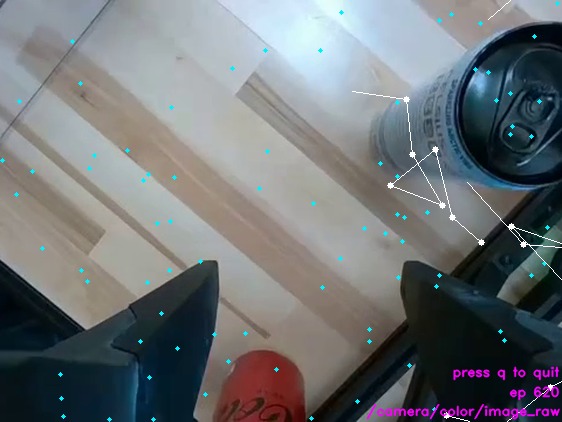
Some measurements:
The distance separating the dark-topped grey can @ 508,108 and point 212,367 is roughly 283 mm.
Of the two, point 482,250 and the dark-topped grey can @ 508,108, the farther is point 482,250.
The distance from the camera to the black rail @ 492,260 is 265 mm.
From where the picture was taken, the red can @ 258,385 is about 258 mm away.
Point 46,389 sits 38 mm from the camera.
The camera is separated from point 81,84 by 290 mm.
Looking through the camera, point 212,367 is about 316 mm away.
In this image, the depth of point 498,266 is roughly 265 mm.
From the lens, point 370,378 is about 296 mm away.
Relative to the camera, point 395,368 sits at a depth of 291 mm.
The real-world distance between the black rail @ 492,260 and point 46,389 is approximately 284 mm.
